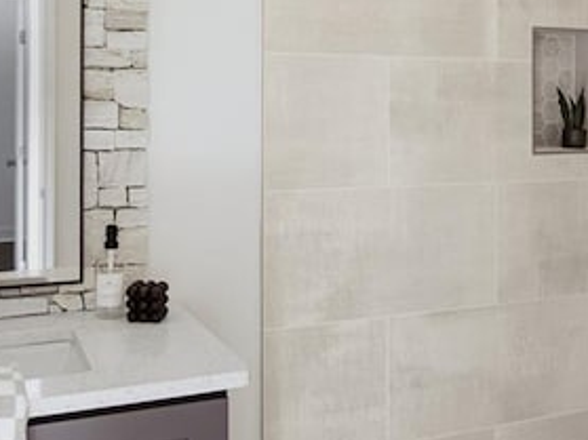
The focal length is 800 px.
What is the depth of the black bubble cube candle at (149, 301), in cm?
172.4
